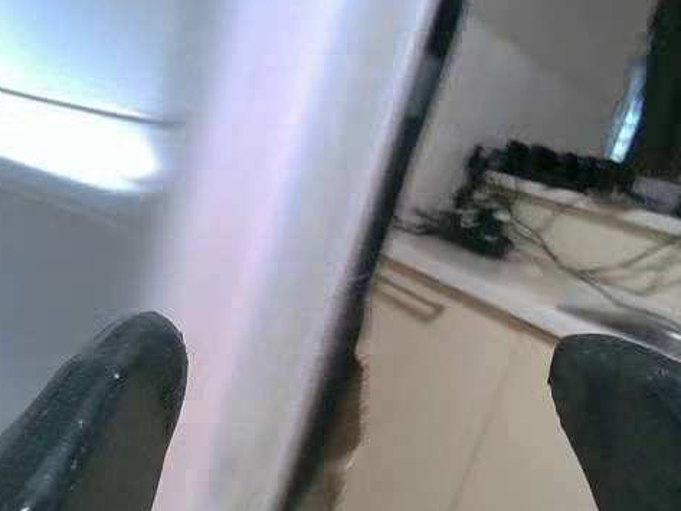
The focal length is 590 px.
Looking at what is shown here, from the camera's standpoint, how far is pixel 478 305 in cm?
93.7

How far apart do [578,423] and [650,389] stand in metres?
0.021

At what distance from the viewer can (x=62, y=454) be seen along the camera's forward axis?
0.060m

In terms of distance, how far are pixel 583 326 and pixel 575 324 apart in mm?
12

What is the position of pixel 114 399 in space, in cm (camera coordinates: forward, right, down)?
(7.1, -2.8, 1.8)

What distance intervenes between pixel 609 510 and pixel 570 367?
0.075 feet

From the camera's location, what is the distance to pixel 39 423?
0.206ft

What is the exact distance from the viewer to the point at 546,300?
0.924 metres

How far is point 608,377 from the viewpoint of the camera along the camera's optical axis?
8.5cm

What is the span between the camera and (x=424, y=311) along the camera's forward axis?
979 mm

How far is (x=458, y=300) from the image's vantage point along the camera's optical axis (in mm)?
953

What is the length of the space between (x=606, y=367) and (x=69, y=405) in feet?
0.241

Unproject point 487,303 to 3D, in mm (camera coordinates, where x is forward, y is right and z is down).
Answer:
(931, 233, 77)

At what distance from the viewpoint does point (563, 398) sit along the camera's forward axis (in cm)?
9.8

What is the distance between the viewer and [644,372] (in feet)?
0.257

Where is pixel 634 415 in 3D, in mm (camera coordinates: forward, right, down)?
(77, 39, 21)
